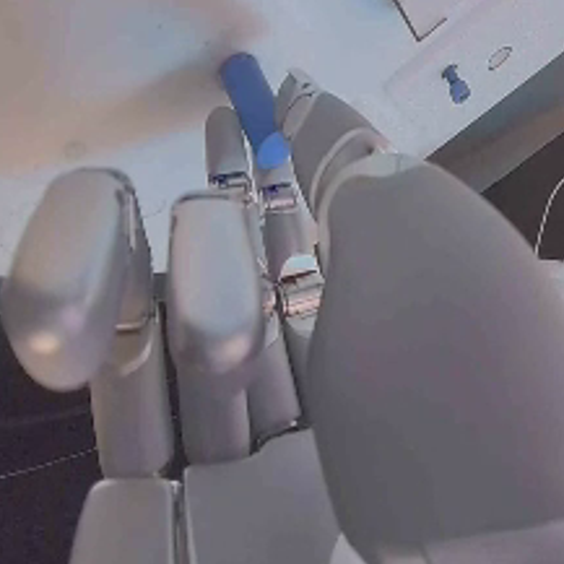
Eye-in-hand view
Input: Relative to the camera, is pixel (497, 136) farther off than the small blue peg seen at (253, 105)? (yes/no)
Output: yes
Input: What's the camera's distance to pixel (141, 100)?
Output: 14.6 cm from the camera.
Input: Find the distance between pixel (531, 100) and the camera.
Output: 31.3 cm, roughly.
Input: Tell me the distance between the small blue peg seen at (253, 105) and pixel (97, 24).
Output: Around 6.4 cm, point to point.
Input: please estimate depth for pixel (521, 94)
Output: I'd say 29.2 cm.
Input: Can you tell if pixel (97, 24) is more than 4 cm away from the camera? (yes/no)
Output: yes
